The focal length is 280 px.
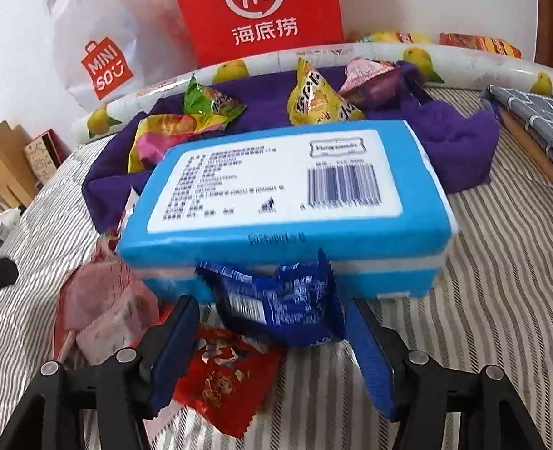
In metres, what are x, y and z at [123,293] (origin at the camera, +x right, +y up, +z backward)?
(-0.091, -0.041, -0.145)

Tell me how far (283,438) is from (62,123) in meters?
0.86

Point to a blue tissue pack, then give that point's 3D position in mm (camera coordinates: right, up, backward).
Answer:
[285,188], at (4, 16, -121)

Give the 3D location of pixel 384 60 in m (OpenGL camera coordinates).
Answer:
(0.137, 0.207, -0.290)

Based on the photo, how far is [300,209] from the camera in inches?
4.38

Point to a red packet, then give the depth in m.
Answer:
(222, 379), 0.105 m

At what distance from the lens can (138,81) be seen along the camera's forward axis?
1.187ft

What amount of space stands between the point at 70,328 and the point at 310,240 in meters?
0.15

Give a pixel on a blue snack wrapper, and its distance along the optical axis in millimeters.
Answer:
(276, 306), 106 millimeters

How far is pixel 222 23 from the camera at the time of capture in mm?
324

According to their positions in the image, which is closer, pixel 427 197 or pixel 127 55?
pixel 427 197

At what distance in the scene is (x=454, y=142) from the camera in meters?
0.16

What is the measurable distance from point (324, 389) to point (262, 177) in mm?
103

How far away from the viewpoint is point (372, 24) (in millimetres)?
384

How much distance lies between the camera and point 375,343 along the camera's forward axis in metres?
0.08

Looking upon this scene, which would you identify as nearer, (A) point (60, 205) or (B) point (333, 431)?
(B) point (333, 431)

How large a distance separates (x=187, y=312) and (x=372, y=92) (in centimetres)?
25.6

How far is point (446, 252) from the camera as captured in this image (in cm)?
10.2

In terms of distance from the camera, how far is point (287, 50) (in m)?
0.32

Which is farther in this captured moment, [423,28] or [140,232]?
[423,28]
